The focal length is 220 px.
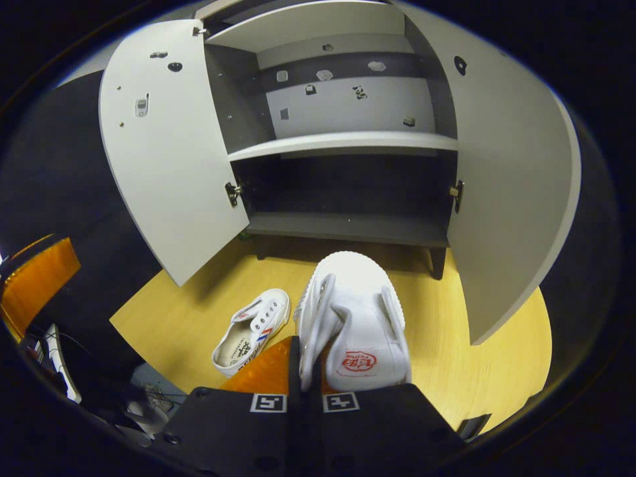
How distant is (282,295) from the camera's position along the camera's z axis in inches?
15.72

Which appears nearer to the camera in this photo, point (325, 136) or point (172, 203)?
point (172, 203)

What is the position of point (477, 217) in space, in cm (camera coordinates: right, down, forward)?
(20.8, -3.2, 21.4)

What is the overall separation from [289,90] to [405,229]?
1.856ft

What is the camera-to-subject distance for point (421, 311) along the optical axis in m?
0.36

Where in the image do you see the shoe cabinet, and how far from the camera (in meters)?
(349, 229), 0.427 meters

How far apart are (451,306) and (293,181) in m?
0.64

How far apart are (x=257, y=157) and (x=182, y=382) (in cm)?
64.3

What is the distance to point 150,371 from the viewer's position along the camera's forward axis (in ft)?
2.88

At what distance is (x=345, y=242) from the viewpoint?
1.960 ft

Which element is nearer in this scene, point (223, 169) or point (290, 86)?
point (223, 169)

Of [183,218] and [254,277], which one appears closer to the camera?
[183,218]

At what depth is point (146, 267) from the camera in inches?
34.53

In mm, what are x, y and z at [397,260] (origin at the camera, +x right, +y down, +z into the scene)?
(201, 60, 506)

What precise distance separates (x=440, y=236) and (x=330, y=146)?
277 mm

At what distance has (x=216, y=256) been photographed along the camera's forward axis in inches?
24.40

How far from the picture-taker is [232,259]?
598mm

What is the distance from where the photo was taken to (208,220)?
381 millimetres
